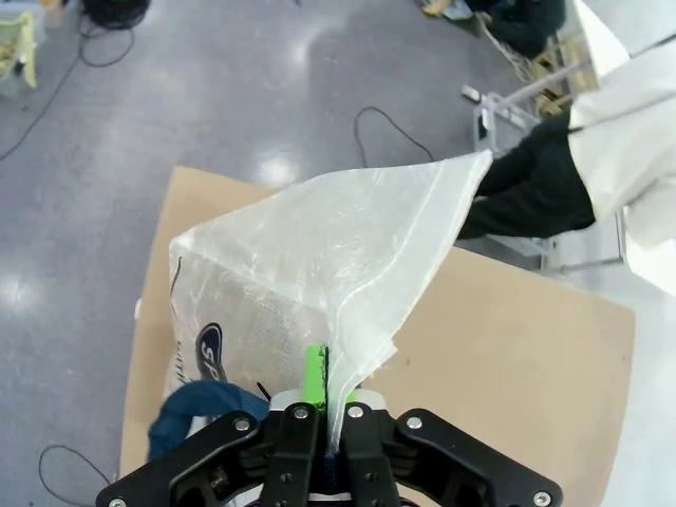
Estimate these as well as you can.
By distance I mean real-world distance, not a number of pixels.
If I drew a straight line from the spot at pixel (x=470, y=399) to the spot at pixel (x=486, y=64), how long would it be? 212.5 centimetres.
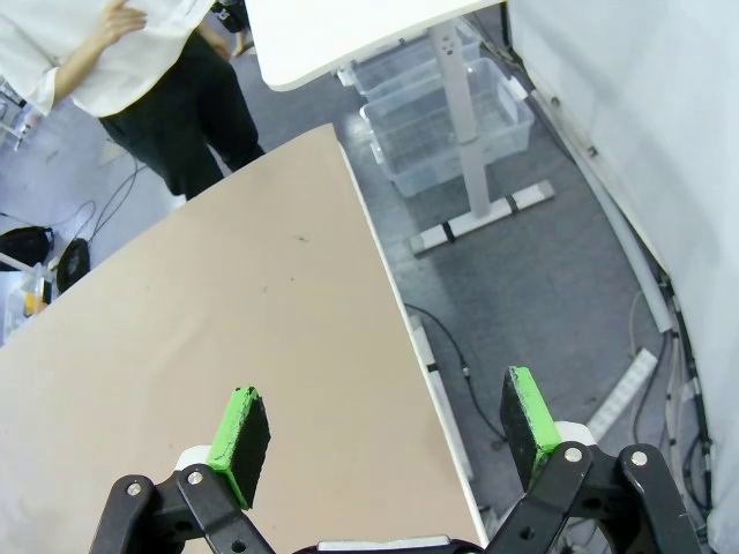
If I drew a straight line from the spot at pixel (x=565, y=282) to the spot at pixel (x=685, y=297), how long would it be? 38.2 centimetres.
